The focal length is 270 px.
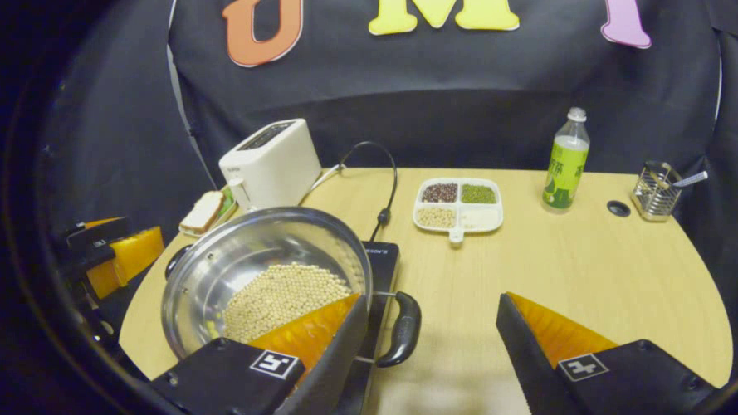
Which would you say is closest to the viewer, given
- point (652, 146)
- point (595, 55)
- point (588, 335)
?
point (588, 335)

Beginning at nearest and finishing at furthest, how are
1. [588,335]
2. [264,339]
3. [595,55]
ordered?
1. [588,335]
2. [264,339]
3. [595,55]

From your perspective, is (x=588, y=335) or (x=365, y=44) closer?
(x=588, y=335)

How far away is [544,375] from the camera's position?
0.061m

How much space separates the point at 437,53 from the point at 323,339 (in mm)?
635

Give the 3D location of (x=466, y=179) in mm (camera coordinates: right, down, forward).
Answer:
(202, -66, 524)

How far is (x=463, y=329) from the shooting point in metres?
0.283

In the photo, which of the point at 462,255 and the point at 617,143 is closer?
the point at 462,255

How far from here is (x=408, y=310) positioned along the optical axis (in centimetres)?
20.1

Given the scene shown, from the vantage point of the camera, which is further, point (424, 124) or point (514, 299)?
point (424, 124)

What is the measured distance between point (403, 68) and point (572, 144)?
16.78 inches

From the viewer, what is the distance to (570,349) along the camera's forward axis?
0.068 meters

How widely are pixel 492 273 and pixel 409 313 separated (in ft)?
0.668

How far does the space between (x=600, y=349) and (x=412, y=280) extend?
0.312 metres

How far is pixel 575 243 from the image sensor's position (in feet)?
1.110

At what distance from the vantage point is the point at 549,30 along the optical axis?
0.373 m

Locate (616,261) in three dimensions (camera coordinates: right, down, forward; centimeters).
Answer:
(38.3, 10.8, 27.9)

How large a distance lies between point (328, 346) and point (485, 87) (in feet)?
2.090

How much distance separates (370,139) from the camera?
68.0cm

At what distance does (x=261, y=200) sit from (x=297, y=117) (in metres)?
0.333

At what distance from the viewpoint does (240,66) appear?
600mm

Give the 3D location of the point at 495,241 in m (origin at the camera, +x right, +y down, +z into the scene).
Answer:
(0.201, 0.064, 0.392)

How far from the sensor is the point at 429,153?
66.7cm
